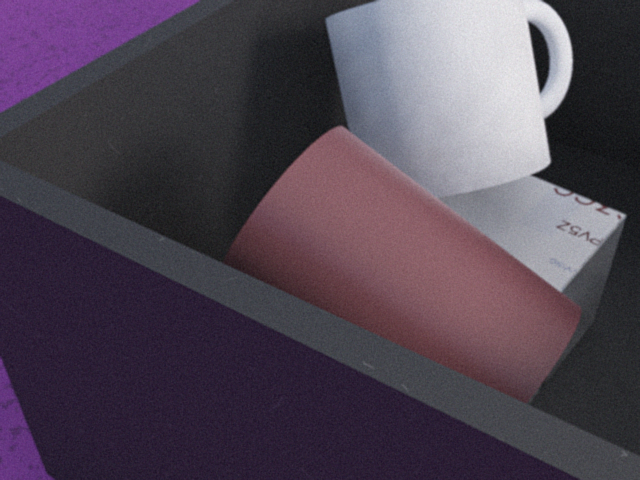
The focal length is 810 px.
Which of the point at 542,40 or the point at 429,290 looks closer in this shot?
the point at 429,290

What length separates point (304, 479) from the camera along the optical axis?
0.23 m

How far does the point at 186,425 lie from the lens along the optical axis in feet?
0.81

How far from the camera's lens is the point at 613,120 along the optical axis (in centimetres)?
51.7

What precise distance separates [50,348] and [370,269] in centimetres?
11.5

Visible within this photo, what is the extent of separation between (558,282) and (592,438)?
0.586ft

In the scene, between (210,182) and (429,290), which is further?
(210,182)

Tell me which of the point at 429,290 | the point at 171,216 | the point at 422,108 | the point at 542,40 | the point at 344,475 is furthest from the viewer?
the point at 542,40

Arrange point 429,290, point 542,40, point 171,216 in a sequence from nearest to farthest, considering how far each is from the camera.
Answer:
point 429,290, point 171,216, point 542,40

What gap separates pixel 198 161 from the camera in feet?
1.15

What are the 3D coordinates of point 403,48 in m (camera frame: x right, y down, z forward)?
(0.032, -0.074, 0.311)

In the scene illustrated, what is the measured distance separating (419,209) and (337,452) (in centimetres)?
8.3

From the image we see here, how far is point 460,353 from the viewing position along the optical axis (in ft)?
0.78

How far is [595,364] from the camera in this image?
1.312 feet

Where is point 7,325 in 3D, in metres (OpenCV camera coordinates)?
(-0.110, 0.030, 0.285)

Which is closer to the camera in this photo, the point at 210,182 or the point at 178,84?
the point at 178,84

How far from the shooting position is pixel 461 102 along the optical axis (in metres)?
0.31

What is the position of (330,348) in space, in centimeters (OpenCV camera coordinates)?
(0.2, 2.5, 18.7)

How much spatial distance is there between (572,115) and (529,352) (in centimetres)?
33.3

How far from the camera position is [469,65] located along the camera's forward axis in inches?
12.21

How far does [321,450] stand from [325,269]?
0.184ft

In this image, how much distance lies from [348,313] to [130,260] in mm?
69

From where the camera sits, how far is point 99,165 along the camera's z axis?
0.977 feet
